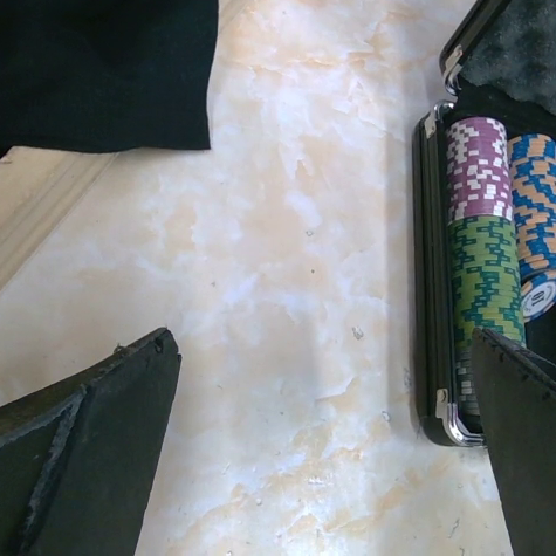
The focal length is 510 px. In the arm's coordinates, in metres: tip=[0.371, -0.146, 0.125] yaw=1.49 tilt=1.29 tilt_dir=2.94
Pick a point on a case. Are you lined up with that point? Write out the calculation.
Case: at (426, 263)
Spot straight below the gripper: (236, 396)
Error right in the image ≈ 0.102 m
Error up in the image ≈ 0.079 m
Image right, in the arm's axes = (cos(yaw), sin(yaw)) = (cos(1.49), sin(1.49)) = (0.081, 0.997)
Image up, in the arm's axes = (-sin(yaw), cos(yaw)) = (-0.997, 0.081)
Move = error right * image right + error up * image up = 0.102 * (0.081, 0.997) + 0.079 * (-0.997, 0.081) = (-0.071, 0.108) m
New position = tip + move = (0.371, -0.146) + (-0.071, 0.108) = (0.300, -0.038) m
Length of the move = sqrt((-0.071)^2 + 0.108^2) = 0.129 m
Lined up (within 0.02 m)? 0.129 >= 0.02, so no
